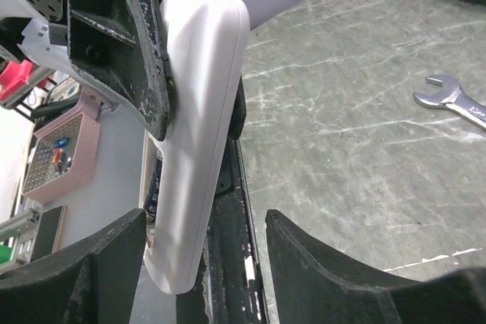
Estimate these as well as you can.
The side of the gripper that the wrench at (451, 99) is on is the right.
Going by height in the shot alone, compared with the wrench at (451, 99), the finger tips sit lower.
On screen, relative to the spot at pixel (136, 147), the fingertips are lower.
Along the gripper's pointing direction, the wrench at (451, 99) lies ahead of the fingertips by 215 mm.
